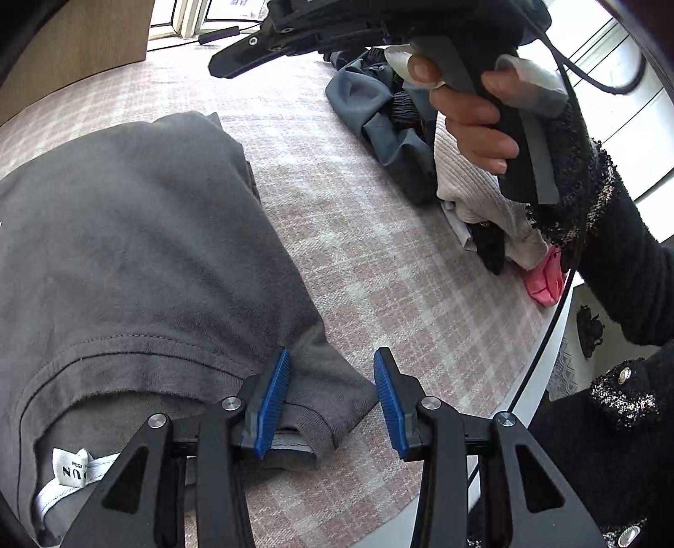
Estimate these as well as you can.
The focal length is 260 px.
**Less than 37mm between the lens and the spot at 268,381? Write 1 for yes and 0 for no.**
0

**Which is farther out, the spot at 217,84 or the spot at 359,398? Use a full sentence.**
From the camera's viewpoint, the farther of the spot at 217,84 and the spot at 359,398 is the spot at 217,84.

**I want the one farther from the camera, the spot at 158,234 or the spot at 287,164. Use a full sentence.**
Of the pair the spot at 158,234 and the spot at 287,164, the one farther out is the spot at 287,164.

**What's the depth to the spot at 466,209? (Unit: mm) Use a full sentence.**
The spot at 466,209 appears at a camera distance of 201mm.

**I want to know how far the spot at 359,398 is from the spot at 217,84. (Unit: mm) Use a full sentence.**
The actual distance between the spot at 359,398 and the spot at 217,84 is close to 306mm.

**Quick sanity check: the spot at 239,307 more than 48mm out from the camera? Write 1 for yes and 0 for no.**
1

